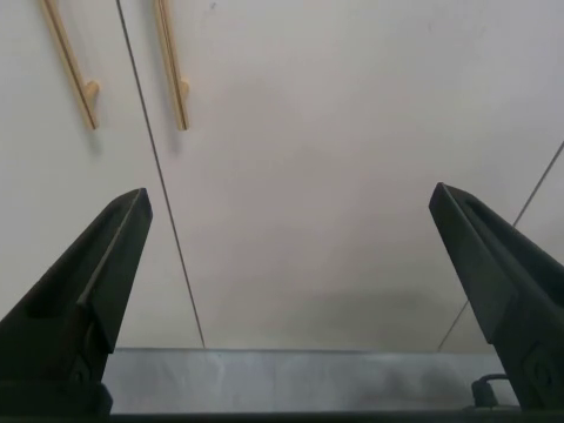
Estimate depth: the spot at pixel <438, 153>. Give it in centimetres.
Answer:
36.9 centimetres.
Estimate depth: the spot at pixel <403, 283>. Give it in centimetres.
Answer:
51.9 centimetres.
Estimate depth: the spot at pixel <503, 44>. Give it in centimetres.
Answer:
30.0 centimetres.
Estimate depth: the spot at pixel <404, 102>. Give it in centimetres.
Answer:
32.9 centimetres.
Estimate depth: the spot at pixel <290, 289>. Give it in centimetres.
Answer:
52.3 centimetres.
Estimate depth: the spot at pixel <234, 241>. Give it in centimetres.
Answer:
44.6 centimetres.
